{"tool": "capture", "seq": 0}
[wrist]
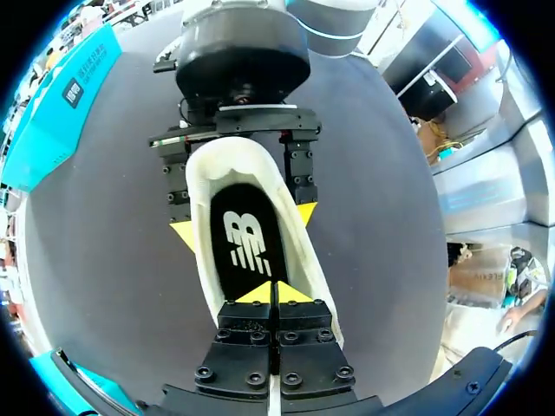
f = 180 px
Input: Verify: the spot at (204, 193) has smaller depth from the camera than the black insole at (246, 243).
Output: Yes
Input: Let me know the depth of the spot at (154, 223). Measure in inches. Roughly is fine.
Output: 7
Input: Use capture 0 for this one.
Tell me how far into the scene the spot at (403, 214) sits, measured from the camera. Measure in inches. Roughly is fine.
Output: 9
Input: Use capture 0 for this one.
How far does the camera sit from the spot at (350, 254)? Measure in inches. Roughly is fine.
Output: 8
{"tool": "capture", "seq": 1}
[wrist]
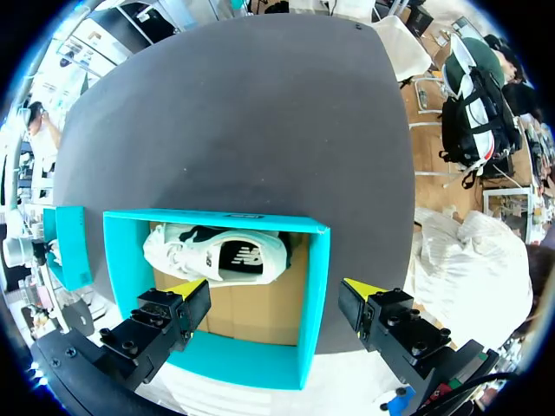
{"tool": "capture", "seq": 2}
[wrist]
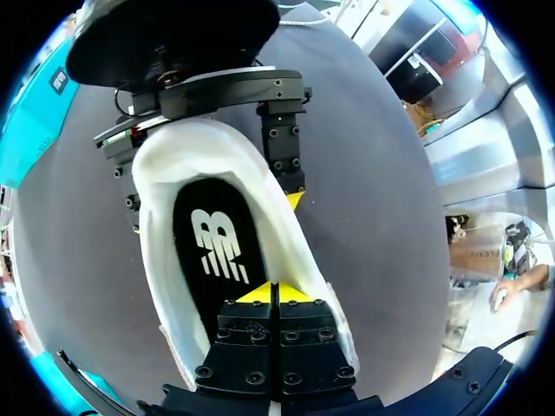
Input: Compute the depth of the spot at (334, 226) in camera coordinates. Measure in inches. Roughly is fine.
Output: 7
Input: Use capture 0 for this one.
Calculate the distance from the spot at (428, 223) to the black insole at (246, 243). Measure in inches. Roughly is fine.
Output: 12
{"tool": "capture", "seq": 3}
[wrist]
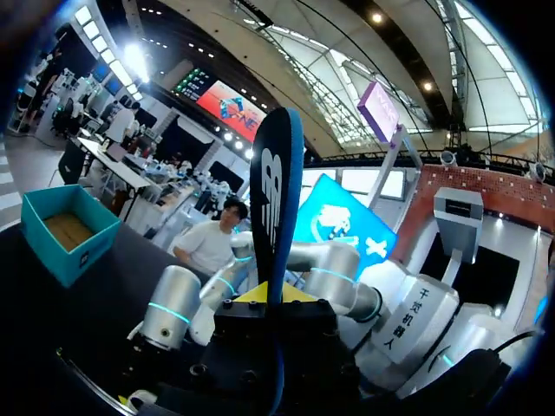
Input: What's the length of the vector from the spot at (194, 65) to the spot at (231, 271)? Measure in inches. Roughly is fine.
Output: 314
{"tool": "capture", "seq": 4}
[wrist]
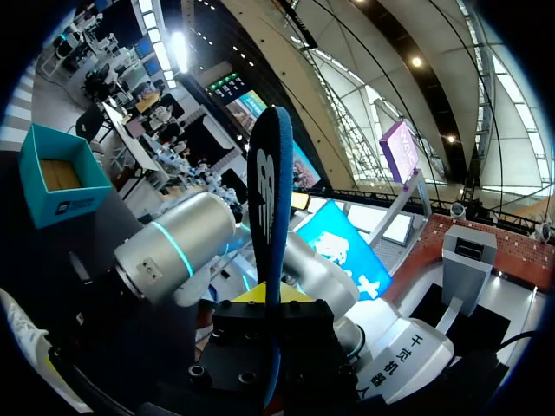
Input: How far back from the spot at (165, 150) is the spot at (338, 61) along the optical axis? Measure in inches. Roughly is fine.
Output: 47
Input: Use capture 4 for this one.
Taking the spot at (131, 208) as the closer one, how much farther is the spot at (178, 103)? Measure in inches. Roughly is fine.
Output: 137
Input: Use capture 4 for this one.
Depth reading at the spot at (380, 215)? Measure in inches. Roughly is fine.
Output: 114
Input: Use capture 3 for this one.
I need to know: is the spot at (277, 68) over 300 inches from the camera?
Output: No
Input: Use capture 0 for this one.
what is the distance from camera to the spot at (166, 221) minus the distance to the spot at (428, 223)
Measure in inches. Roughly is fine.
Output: -2
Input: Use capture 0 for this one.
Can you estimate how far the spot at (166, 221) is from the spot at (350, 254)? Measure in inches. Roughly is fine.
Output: 8
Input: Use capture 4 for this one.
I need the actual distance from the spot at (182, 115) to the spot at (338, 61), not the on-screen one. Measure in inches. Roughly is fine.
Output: 230
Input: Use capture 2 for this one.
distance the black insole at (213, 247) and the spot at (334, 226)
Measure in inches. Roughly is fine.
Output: 5
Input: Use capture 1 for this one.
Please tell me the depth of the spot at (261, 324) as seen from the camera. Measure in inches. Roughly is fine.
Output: 13
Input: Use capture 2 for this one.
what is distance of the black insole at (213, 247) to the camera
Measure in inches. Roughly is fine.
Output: 5
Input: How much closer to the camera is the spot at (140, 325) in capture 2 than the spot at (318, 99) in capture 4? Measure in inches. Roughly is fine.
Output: 213
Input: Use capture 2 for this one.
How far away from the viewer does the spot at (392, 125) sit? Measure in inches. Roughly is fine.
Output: 9
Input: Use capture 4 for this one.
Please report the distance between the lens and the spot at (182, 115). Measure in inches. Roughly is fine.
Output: 223
